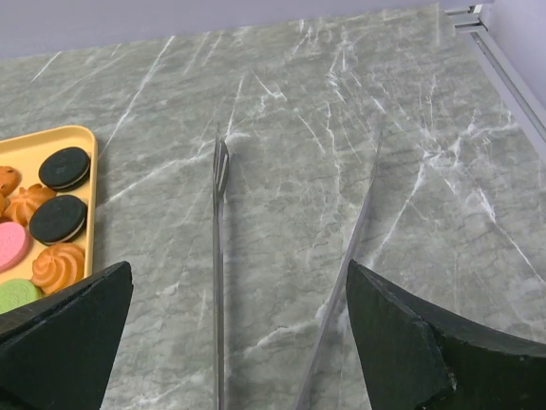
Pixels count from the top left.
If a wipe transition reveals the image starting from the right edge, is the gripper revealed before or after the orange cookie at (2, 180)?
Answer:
before
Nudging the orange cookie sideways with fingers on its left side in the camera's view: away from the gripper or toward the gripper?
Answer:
toward the gripper
